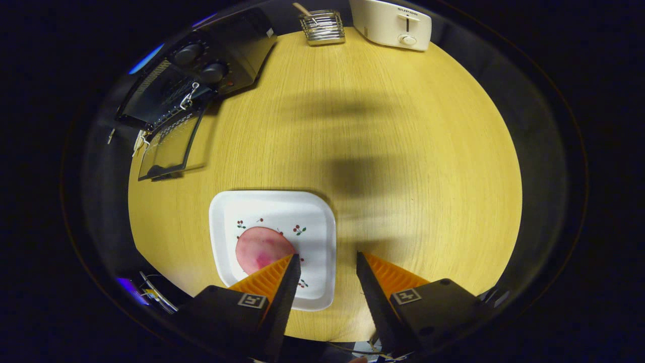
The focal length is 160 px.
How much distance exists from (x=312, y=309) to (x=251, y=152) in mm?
236

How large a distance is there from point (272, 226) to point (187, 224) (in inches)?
7.20

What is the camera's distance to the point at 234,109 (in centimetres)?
20.3

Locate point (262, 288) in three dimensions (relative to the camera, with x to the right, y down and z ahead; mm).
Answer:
(-42, 76, 84)

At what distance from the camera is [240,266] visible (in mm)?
175

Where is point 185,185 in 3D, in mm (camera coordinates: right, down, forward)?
(-245, -5, 210)

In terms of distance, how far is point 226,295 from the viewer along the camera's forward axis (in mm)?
62

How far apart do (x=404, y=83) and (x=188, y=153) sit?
310mm

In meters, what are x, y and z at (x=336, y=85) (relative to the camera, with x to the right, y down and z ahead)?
(0.014, -0.153, 0.176)

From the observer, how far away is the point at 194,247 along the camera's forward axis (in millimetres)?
197

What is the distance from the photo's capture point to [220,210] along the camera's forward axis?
0.182 metres

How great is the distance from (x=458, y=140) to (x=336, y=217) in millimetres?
180

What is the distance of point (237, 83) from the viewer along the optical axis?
6.82 inches

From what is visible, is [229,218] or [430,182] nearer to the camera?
[430,182]

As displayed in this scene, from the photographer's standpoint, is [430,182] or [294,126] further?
[294,126]

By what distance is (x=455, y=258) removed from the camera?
13.2 cm

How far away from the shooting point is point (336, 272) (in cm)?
15.6

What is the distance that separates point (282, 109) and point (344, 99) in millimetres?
79

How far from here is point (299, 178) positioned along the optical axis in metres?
0.173
